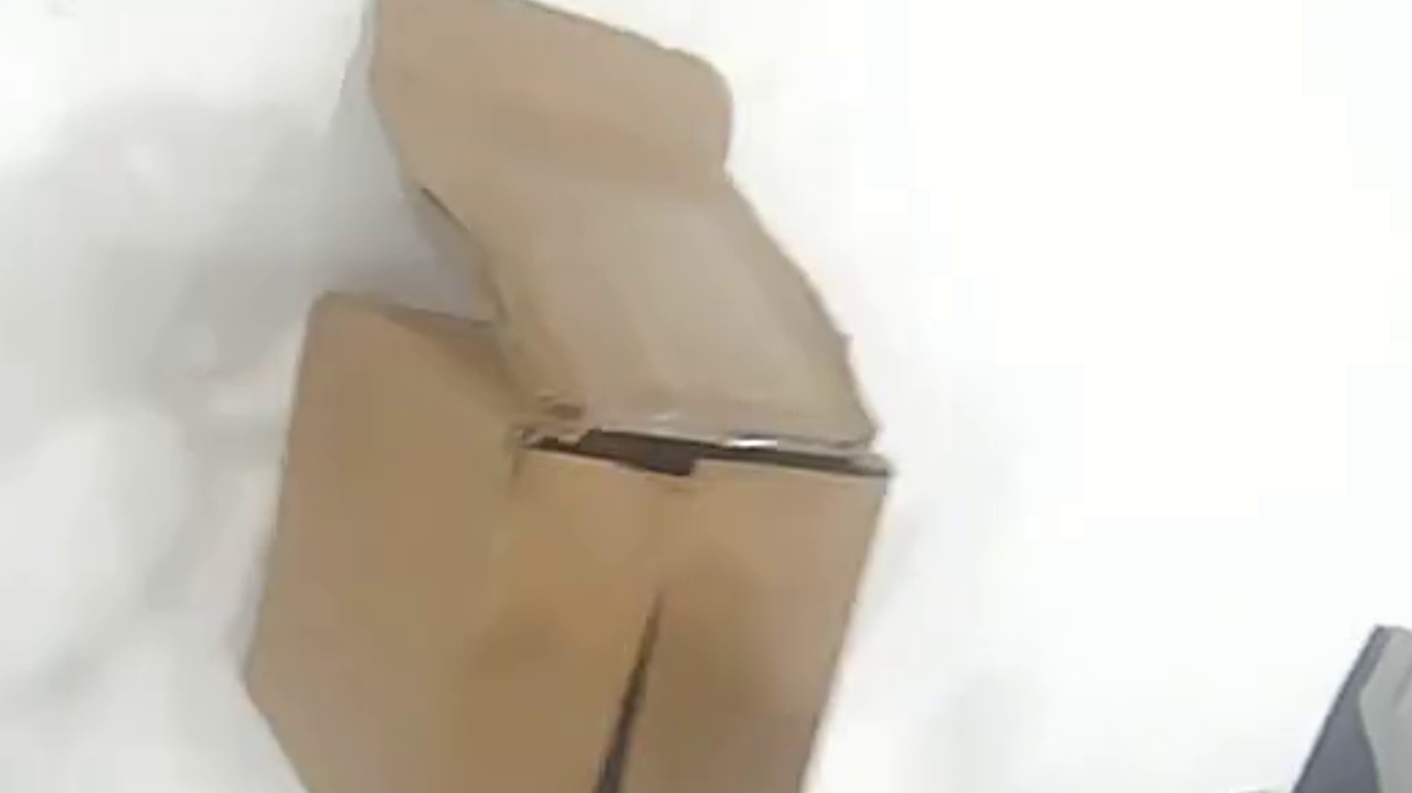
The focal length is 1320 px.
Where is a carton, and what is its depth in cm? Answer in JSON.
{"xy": [554, 611], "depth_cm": 20.7}
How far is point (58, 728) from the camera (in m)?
0.247
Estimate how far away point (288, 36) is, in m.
0.222
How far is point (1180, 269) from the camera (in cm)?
37.2
